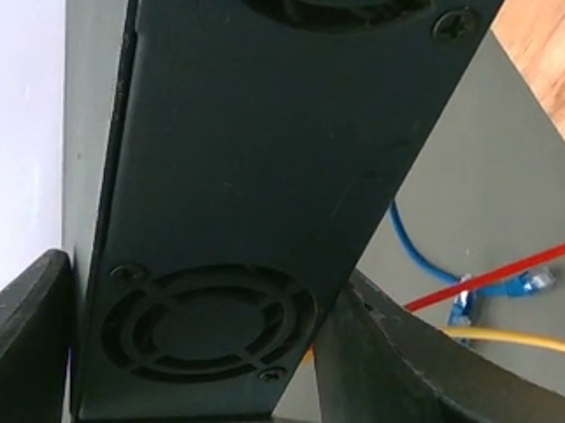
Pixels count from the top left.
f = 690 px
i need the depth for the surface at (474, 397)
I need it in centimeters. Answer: 7.6
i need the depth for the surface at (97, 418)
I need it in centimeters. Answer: 13.4
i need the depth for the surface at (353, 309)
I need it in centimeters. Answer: 11.3
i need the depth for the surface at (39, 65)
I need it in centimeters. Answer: 87.8
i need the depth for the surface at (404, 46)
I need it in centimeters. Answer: 8.1
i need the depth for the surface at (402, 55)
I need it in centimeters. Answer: 8.2
